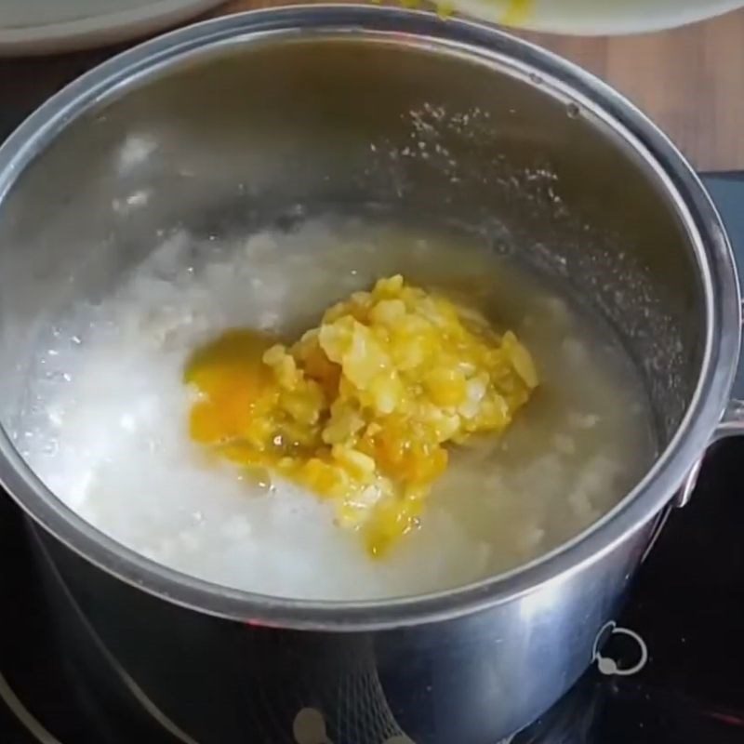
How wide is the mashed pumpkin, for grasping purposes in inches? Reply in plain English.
Maybe 3.6 in.

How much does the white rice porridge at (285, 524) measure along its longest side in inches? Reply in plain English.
It's about 6.5 in long.

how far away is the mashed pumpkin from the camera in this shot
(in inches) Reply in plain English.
21.1 in.

